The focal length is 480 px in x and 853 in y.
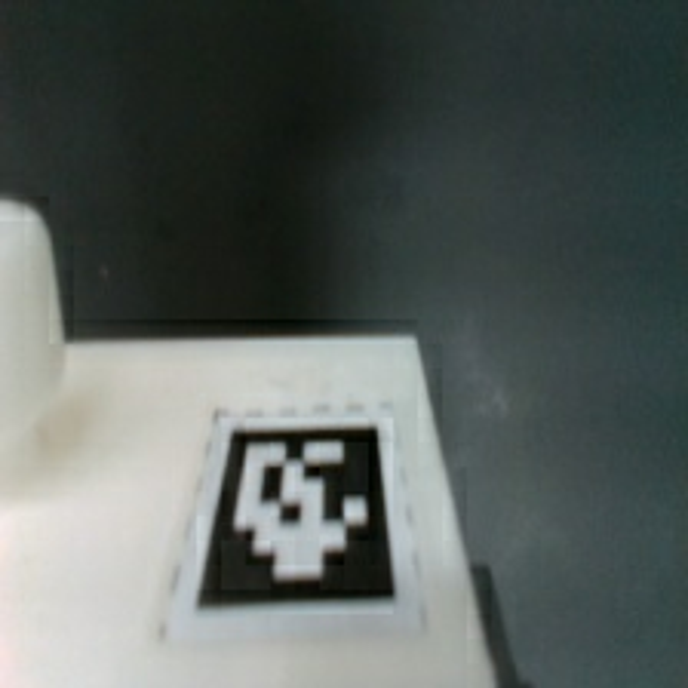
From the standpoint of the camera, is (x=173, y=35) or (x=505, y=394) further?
(x=505, y=394)

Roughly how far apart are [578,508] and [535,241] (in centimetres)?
5.3

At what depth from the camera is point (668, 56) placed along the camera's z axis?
120 mm

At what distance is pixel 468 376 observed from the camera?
0.138 m

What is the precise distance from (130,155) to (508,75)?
0.093 meters

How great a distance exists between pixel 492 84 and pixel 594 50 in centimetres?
2.5

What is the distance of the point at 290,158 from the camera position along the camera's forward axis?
0.399 ft

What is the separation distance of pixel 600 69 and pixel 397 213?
0.053 metres

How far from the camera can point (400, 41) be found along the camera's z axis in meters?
0.116

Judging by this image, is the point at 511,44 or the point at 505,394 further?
the point at 505,394

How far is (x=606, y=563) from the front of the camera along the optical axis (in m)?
0.155

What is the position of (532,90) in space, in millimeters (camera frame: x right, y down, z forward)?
(45, -34, 120)

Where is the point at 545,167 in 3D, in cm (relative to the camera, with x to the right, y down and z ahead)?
(5.0, -2.5, 12.5)

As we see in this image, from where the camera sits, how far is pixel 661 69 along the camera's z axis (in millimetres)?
120

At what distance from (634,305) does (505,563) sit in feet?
0.187

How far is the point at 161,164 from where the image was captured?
0.396 ft

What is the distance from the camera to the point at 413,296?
0.431 feet

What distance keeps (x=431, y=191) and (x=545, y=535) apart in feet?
0.242

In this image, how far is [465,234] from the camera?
0.128m

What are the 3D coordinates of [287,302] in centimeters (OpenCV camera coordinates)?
(-1.7, -0.5, 13.0)

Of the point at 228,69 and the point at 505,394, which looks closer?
the point at 228,69
